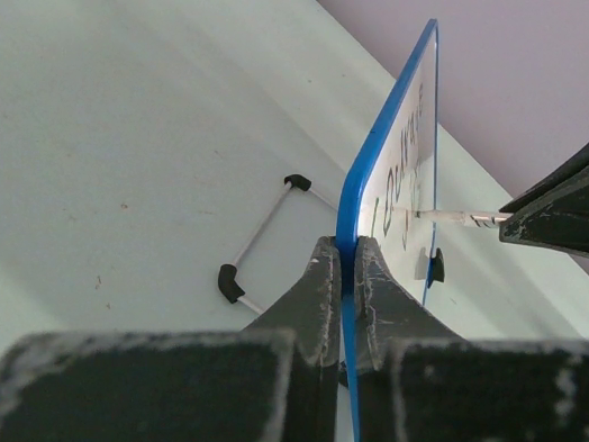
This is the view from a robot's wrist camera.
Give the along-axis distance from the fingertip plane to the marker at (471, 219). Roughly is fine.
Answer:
10 centimeters in the pointing direction.
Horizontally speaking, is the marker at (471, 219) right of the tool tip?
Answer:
yes
